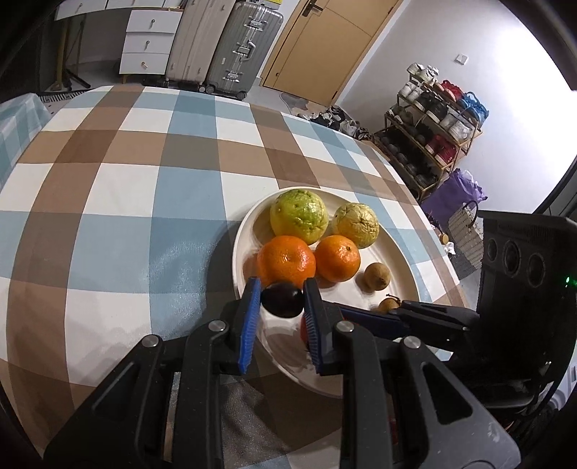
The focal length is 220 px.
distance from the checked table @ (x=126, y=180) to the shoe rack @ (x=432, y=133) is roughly 71.0 in
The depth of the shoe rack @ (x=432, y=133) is 50.3 in.
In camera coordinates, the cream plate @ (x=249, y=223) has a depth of 6.5 in.
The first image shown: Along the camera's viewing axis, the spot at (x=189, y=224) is 6.7 in out.
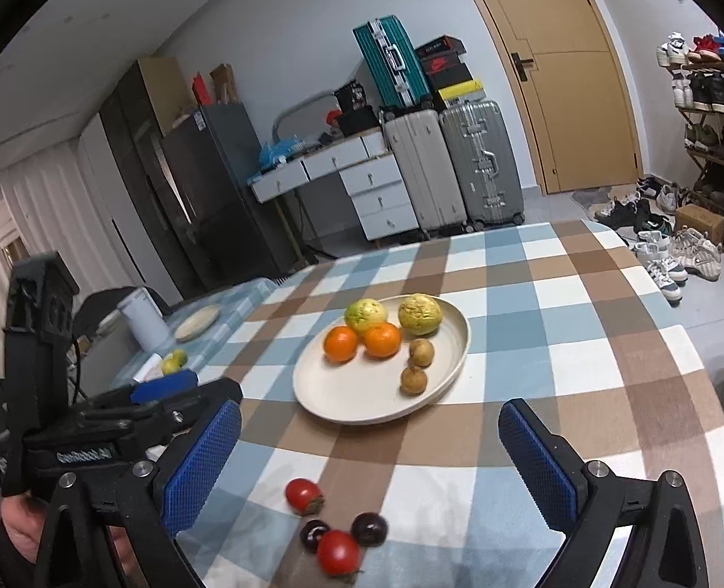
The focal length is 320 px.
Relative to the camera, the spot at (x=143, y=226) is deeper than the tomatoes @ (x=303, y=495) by 90.0 in.
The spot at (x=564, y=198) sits 71.9 in from the camera.
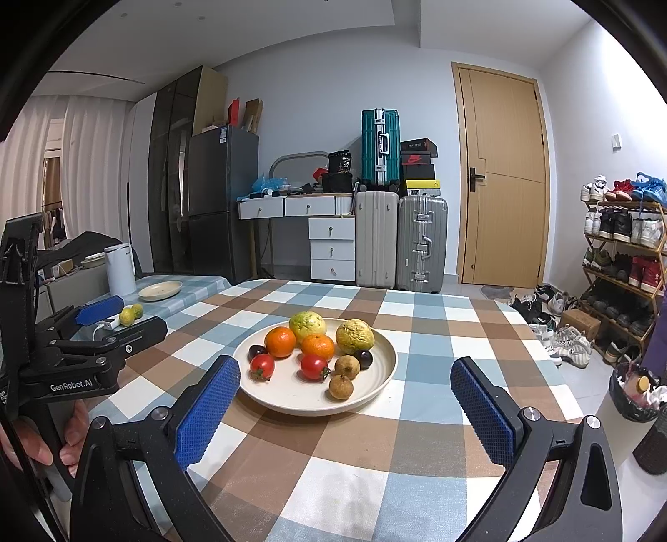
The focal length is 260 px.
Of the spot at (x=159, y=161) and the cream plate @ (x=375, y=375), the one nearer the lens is the cream plate @ (x=375, y=375).
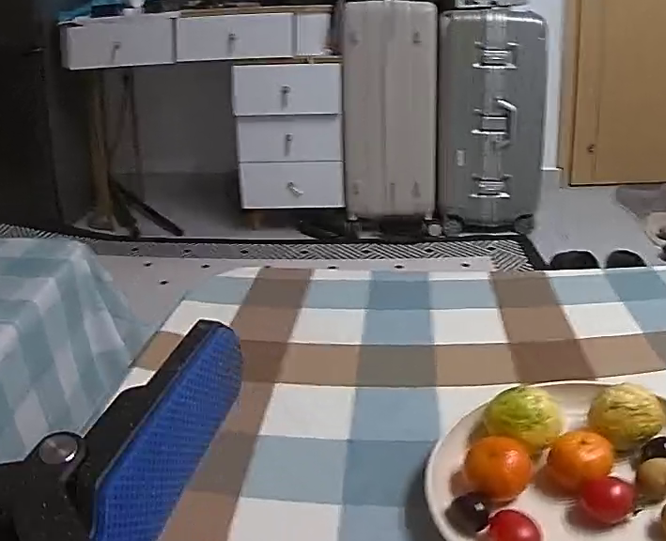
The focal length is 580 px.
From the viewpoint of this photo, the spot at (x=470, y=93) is 67.5 in away.
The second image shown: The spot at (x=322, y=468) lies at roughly 9.6 in from the camera.
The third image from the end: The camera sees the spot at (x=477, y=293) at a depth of 15.6 in.
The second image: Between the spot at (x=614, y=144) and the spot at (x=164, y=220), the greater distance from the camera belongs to the spot at (x=164, y=220).
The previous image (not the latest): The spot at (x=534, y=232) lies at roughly 77.8 in from the camera.
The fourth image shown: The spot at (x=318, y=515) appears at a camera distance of 13.9 in.
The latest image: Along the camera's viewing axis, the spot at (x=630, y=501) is 11.8 in out.
